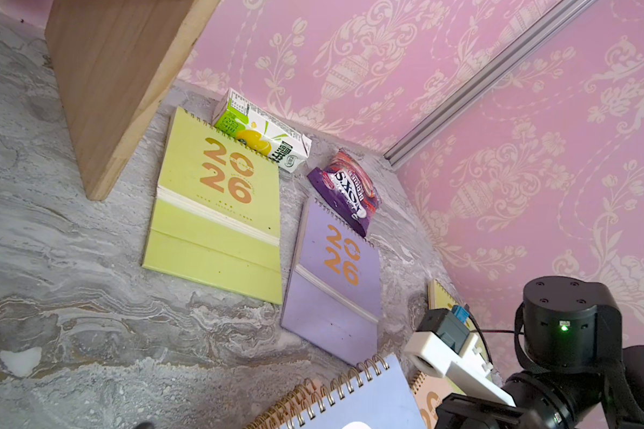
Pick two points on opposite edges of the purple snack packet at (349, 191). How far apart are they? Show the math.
Real span ≈ 11.3 cm
Edge pixels: (326, 166), (372, 215)
Apparent span = √((372 - 326)² + (215 - 166)²) = 67 px
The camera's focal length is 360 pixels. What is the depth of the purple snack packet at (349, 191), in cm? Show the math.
Depth = focal length × real span / apparent span = 360 × 11.3 / 67 = 60.7 cm
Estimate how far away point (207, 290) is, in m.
0.36
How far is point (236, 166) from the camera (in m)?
0.46
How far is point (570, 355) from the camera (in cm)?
29.7
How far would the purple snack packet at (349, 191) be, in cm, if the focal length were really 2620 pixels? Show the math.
Depth = focal length × real span / apparent span = 2620 × 11.3 / 67 = 441.9 cm
